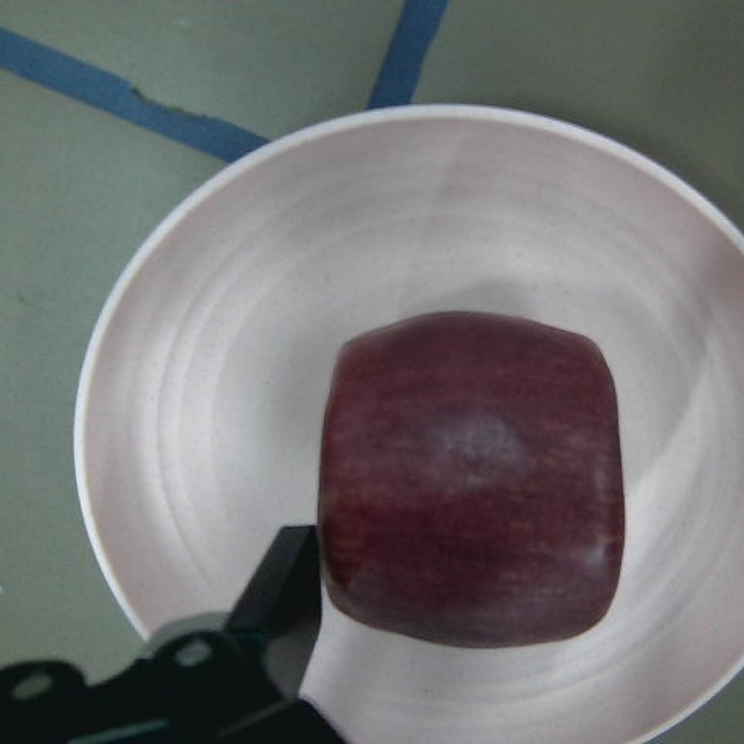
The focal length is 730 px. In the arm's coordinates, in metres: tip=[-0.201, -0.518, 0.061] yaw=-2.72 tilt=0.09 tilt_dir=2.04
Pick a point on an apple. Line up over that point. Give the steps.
Apple: pixel (471, 496)
Spot straight below the gripper: (534, 545)
Error right in the image ≈ -0.012 m
Error up in the image ≈ 0.023 m
Image right, in the arm's axes = (cos(yaw), sin(yaw)) = (cos(-2.72), sin(-2.72)) = (-0.912, -0.409)
Image up, in the arm's axes = (-sin(yaw), cos(yaw)) = (0.409, -0.912)
Move = error right · image right + error up · image up = -0.012 · (-0.912, -0.409) + 0.023 · (0.409, -0.912) = (0.020, -0.016) m
Goal = tip + move = (-0.201, -0.518) + (0.020, -0.016) = (-0.181, -0.534) m
Length of the move = √(0.020² + (-0.016)²) = 0.026 m
Already lined up (within 0.02 m)? 0.026 ≥ 0.02, so no
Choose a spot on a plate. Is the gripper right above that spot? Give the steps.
Plate: pixel (368, 220)
Spot straight below the gripper: (534, 545)
Error right in the image ≈ -0.039 m
Error up in the image ≈ 0.066 m
Image right, in the arm's axes = (cos(yaw), sin(yaw)) = (cos(-2.72), sin(-2.72)) = (-0.912, -0.409)
Image up, in the arm's axes = (-sin(yaw), cos(yaw)) = (0.409, -0.912)
Move = error right · image right + error up · image up = -0.039 · (-0.912, -0.409) + 0.066 · (0.409, -0.912) = (0.063, -0.044) m
Goal = tip + move = (-0.201, -0.518) + (0.063, -0.044) = (-0.138, -0.562) m
Length of the move = √(0.063² + (-0.044)²) = 0.077 m
Lined up (within 0.02 m)? 0.077 ≥ 0.02, so no
